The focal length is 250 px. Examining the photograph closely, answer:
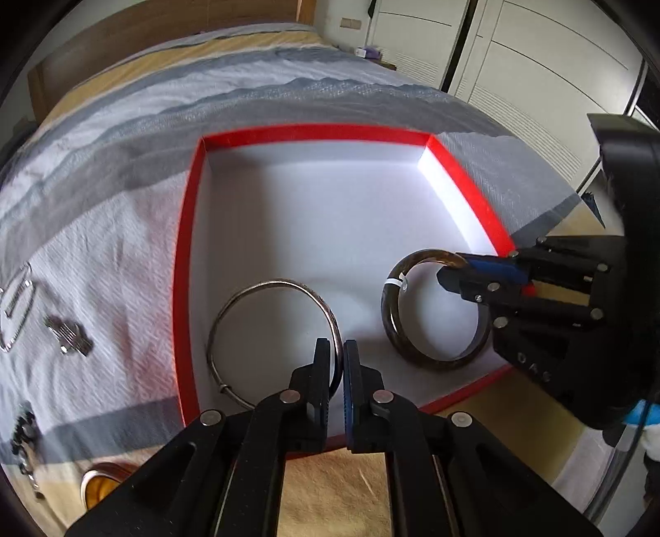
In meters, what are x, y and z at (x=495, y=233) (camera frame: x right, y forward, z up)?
(0.118, 0.159, 0.035)

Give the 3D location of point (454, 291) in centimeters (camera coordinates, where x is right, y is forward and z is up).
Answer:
(7.6, 15.0, -0.7)

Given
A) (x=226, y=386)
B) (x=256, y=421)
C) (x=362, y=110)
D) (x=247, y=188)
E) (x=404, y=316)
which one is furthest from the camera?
(x=362, y=110)

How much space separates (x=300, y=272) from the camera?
0.152 m

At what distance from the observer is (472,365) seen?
135 mm

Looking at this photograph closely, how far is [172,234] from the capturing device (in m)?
0.150

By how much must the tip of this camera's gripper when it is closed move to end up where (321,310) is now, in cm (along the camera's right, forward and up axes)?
(-0.8, 1.1, 1.9)

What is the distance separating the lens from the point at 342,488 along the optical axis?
0.300 feet

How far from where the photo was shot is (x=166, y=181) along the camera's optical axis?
0.177 m

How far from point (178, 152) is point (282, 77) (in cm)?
34.7

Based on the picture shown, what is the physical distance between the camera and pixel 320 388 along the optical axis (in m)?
0.083

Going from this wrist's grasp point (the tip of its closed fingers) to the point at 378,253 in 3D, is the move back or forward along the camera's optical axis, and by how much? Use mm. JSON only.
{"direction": "forward", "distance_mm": 38}

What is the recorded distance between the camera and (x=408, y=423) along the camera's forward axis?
0.067 metres

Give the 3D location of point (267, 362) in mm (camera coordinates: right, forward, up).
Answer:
(-35, 122, -42)

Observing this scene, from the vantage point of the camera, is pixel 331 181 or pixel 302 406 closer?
pixel 302 406

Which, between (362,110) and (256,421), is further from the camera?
(362,110)

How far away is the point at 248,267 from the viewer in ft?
0.486

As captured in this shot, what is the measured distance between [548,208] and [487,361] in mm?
281

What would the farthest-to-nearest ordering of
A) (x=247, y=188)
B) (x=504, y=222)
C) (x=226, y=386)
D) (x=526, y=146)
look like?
(x=526, y=146), (x=504, y=222), (x=247, y=188), (x=226, y=386)

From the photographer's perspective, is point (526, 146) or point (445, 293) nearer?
point (445, 293)

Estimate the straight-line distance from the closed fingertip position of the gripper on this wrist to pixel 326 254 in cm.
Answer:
6.1

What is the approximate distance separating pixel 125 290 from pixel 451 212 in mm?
257

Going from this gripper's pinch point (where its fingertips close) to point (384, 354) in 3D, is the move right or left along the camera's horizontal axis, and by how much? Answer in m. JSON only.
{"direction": "right", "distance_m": 0.027}

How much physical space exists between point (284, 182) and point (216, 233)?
0.071 meters

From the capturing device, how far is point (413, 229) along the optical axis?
18.5 centimetres

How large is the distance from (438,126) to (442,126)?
0.049ft

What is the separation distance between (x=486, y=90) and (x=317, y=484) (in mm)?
1534
